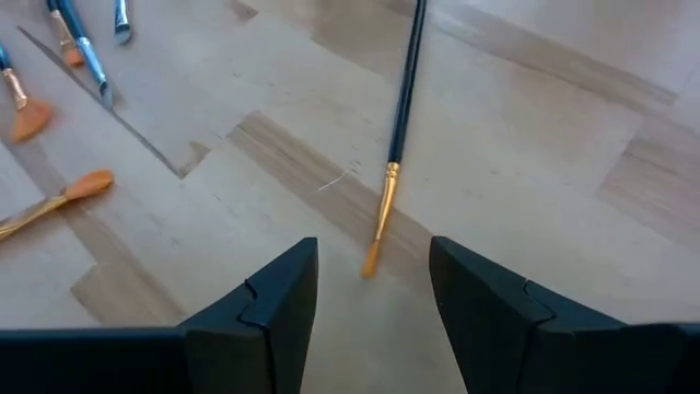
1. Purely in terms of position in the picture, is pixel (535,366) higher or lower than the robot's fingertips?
lower
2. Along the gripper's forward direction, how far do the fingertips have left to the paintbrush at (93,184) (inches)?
1.8
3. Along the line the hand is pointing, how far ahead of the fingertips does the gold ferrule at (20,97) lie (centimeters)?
8.7
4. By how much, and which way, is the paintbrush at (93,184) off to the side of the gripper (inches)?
4.7 left
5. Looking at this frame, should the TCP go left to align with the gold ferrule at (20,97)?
yes
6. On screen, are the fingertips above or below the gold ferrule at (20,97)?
below
